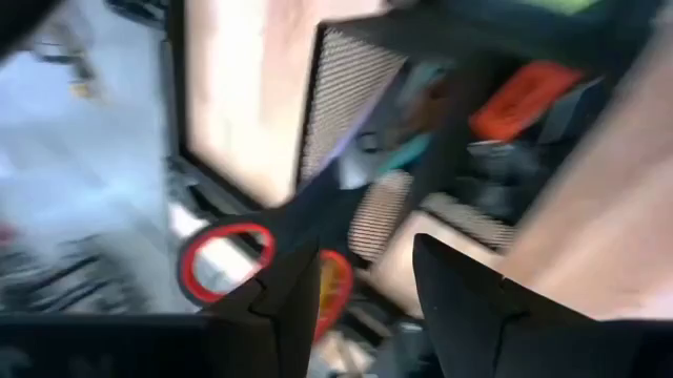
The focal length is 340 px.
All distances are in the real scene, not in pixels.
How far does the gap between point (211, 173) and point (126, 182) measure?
2.863 metres

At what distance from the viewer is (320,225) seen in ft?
0.512

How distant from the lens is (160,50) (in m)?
0.317

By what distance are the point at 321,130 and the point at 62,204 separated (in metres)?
4.709

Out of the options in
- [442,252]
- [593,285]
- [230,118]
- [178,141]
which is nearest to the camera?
[442,252]

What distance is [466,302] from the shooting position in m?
0.071

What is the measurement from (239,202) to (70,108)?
3.255 meters

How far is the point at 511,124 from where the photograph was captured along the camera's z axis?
0.573ft

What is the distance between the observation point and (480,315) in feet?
0.216

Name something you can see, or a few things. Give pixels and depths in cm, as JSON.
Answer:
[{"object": "orange clip", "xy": [521, 88], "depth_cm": 16.9}]

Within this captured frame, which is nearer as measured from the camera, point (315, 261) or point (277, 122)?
point (315, 261)

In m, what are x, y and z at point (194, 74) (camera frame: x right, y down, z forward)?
(-0.144, -0.118, 0.336)

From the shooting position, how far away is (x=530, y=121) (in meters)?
0.172

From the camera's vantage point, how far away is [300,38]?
0.247 meters

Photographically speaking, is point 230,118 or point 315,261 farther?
point 230,118

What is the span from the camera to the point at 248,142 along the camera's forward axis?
33.3 centimetres

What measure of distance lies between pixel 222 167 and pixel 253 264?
126mm

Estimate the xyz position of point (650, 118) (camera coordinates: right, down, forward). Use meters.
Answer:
(0.145, -0.035, 0.156)
